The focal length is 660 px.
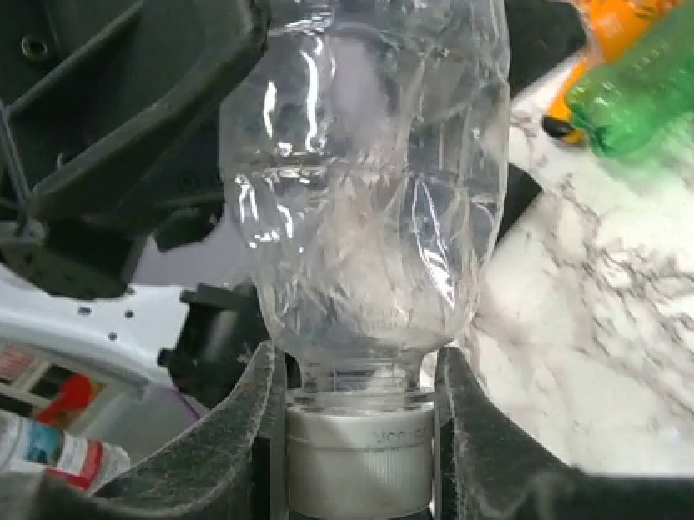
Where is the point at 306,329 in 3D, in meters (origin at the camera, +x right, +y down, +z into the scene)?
(-0.007, 0.013, 0.122)

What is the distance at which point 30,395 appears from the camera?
2334mm

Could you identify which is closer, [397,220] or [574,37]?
[397,220]

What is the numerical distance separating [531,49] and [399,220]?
82mm

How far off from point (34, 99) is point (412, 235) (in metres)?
0.093

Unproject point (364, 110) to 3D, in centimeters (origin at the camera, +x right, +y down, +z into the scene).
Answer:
(0.3, -2.8, 12.2)

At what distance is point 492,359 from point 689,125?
20.5 cm

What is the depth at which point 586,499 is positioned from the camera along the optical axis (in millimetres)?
32

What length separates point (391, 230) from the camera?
12.3 centimetres

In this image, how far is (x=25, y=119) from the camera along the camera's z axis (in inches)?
6.19

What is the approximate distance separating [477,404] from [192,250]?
2.317 feet

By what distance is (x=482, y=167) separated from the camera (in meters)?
0.135

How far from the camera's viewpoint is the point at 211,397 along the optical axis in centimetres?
45.8

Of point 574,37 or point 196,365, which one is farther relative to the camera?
point 196,365

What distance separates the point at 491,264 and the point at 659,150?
144mm

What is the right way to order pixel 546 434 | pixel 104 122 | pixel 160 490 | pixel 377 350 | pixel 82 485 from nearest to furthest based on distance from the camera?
pixel 160 490, pixel 377 350, pixel 104 122, pixel 546 434, pixel 82 485

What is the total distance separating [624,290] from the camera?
0.396 metres

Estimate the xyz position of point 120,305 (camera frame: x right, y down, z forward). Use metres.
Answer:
(-0.155, 0.032, 0.464)

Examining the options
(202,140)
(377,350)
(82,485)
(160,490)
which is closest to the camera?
(160,490)

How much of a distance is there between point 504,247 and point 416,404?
40.4 centimetres

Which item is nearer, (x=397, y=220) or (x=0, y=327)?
(x=397, y=220)

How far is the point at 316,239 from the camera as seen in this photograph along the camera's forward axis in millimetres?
121

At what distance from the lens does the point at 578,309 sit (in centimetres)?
41.6
